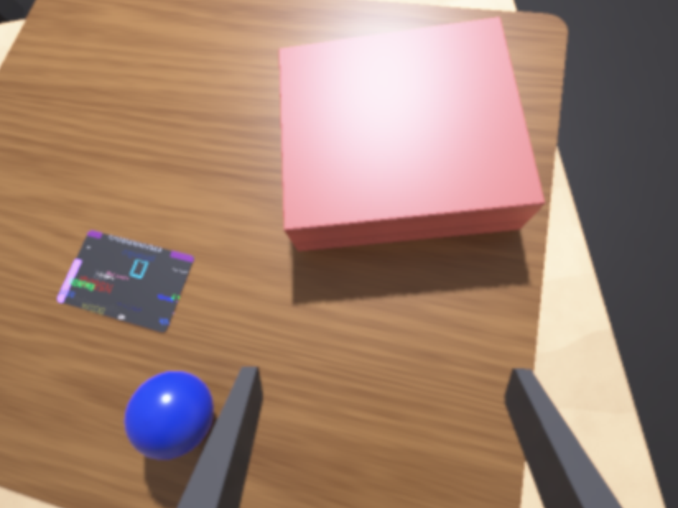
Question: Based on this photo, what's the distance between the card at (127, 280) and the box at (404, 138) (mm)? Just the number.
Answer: 207

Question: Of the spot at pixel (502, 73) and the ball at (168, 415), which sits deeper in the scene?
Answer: spot at pixel (502, 73)

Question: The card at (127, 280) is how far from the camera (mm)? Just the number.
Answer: 270

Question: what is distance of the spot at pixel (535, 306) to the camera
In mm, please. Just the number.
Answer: 236

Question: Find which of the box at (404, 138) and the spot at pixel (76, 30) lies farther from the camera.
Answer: spot at pixel (76, 30)

